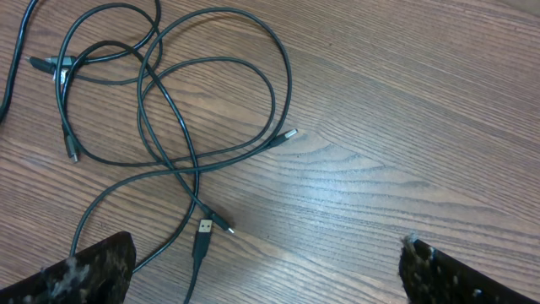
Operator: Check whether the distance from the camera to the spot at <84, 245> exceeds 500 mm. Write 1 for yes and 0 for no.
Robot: 0
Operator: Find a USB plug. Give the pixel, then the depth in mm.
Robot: <204, 228>, 268 mm
